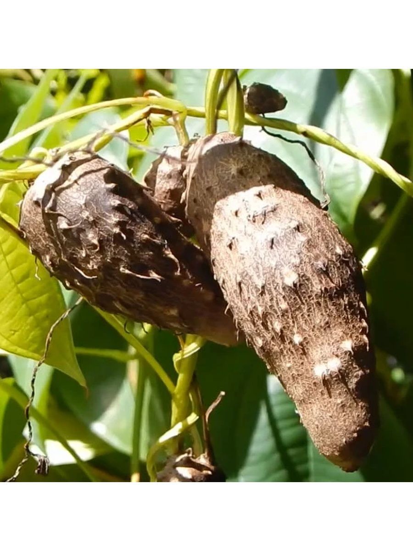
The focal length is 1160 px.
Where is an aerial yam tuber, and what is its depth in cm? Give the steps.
Location: (289, 287)
Edge pixels: (215, 135), (366, 452)
Span in the image = sqrt((366 - 215)**2 + (452 - 135)**2) = 351 px
Real span ~ 10.5 cm
Depth = focal length * real span / span in the image = 1160 * 10.5 / 351 = 34.7 cm
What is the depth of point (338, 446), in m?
0.337
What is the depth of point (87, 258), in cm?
36.7
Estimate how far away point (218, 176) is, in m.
0.373
